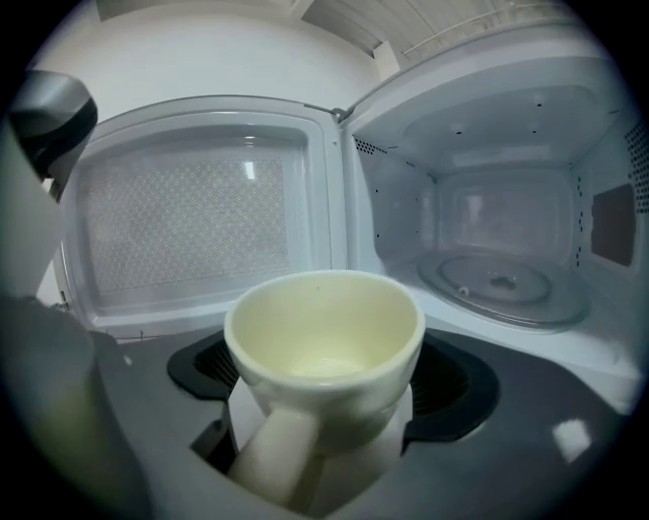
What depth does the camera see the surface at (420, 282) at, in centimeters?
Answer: Close to 17.0 centimetres.
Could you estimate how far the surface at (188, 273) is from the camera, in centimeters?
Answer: I'd estimate 10.8 centimetres.
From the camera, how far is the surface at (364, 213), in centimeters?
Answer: Approximately 16.6 centimetres.
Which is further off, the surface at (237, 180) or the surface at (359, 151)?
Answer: I think the surface at (359, 151).
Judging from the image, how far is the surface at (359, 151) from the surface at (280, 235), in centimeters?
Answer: It's about 12.6 centimetres.
